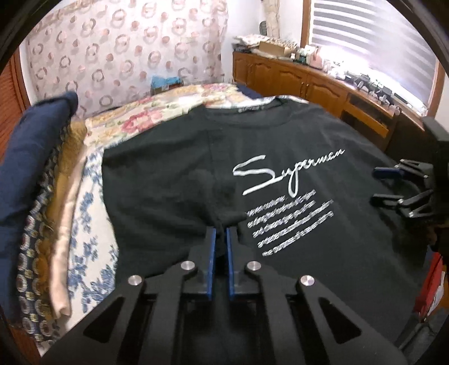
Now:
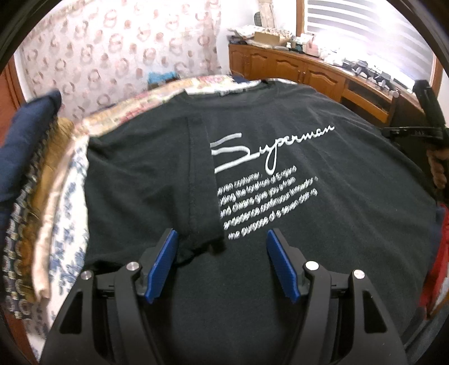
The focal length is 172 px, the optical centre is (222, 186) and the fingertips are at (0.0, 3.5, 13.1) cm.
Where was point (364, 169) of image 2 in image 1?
[371, 192]
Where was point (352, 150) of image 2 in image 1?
[361, 174]
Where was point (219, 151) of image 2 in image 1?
[246, 173]
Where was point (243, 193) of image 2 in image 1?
[272, 215]
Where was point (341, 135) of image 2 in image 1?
[351, 159]
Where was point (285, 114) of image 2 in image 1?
[301, 135]
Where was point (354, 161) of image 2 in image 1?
[363, 184]
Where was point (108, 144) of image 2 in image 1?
[127, 154]
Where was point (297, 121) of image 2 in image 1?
[312, 144]
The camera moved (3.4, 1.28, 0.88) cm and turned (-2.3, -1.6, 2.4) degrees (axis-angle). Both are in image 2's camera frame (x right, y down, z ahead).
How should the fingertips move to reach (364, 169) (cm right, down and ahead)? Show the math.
Match in image 1: (371, 192)
Lens distortion: too large to triangulate
Depth ~ 15.3 cm
Right of the camera ~ 16.9 cm
Down from the camera ~ -2.0 cm
Offset = (right, down, depth) - fingertips = (16.9, -2.0, 15.3) - (0.0, 3.5, 13.1) = (16.9, -5.5, 2.2) cm
Between the fingers? no
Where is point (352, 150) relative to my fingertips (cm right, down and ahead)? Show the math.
Match in image 1: (361, 174)
Lens distortion: too large to triangulate
Depth ~ 17.5 cm
Right of the camera ~ 17.0 cm
Down from the camera ~ -4.8 cm
Offset = (right, down, depth) - fingertips = (17.0, -4.8, 17.5) - (0.0, 3.5, 13.1) = (17.0, -8.3, 4.4) cm
Between the fingers? no
